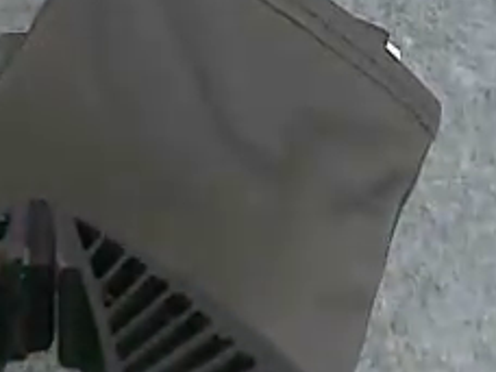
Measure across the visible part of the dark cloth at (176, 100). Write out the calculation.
True size ≈ 15.4 cm
Opposite edges: (28, 32), (402, 204)
Apparent size = √((402 − 28)² + (204 − 32)²) = 412 px
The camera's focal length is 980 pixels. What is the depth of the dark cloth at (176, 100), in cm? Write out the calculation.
Distance from the camera = focal length × true size ÷ apparent size = 980 × 15.4 ÷ 412 = 36.6 cm
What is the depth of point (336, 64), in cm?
37.4
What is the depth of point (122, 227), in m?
0.322
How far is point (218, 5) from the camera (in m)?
0.369
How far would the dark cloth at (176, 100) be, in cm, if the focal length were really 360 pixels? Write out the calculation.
Distance from the camera = focal length × true size ÷ apparent size = 360 × 15.4 ÷ 412 = 13.5 cm
